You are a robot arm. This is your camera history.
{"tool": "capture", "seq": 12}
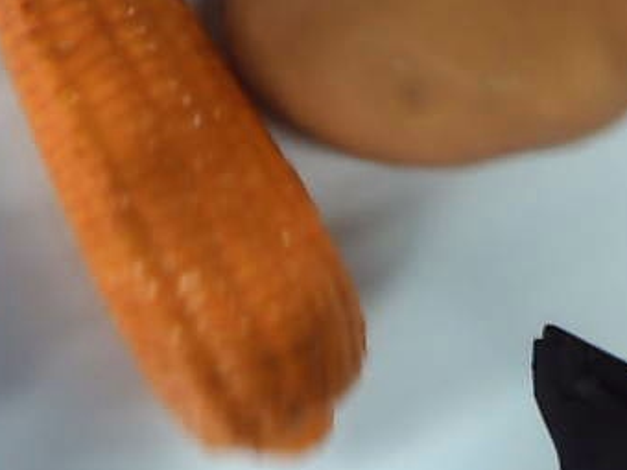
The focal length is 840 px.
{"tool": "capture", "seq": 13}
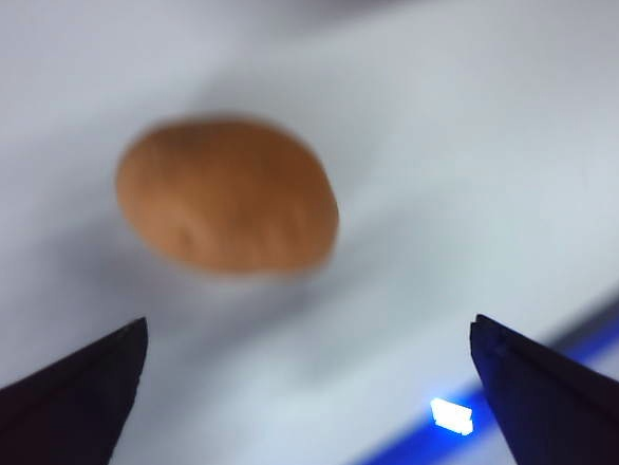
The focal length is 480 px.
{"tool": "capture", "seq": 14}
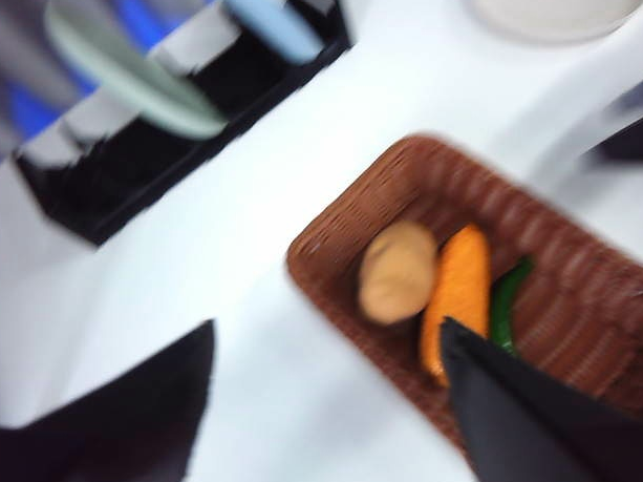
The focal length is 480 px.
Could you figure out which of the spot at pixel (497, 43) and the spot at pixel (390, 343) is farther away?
the spot at pixel (497, 43)
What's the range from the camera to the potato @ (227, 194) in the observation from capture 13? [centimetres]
16.9cm
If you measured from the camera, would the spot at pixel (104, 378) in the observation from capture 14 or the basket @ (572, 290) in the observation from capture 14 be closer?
the basket @ (572, 290) in the observation from capture 14
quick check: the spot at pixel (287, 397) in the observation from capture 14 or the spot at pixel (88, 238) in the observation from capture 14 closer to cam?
the spot at pixel (287, 397) in the observation from capture 14
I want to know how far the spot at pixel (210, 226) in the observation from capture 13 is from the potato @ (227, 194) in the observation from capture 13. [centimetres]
1.3cm
